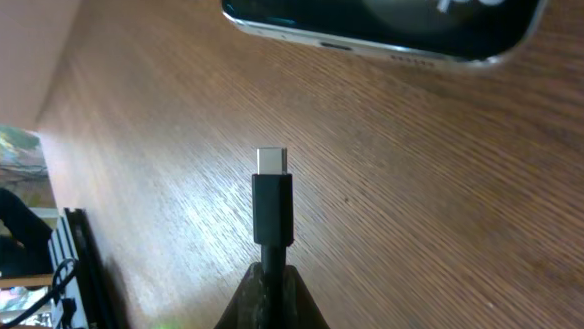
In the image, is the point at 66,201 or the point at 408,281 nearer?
the point at 408,281

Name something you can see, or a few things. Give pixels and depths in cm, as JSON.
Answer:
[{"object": "phone", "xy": [391, 12], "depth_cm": 6.9}, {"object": "port", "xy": [336, 44], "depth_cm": 7.6}, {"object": "charger", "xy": [272, 199], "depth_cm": 9.0}]

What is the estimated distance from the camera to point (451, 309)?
144 mm

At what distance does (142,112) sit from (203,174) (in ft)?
0.46

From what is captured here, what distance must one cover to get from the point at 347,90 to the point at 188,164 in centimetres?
15.7

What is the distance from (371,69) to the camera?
18.7 cm

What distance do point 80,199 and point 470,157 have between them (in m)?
0.45

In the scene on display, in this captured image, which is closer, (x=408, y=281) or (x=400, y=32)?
(x=400, y=32)

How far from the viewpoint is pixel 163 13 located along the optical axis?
360 mm

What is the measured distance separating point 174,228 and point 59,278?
16.8 cm

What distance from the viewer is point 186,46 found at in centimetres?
31.7

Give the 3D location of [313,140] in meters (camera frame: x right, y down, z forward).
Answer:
(0.013, -0.015, 0.204)

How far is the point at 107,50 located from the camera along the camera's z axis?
450mm

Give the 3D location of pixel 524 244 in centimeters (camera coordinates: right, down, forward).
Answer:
(9.3, 3.2, 13.3)

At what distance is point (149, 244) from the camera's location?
29.7 centimetres

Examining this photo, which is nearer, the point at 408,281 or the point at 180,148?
the point at 408,281

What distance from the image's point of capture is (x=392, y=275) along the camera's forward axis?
0.530 feet

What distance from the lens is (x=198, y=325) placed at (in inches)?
9.37
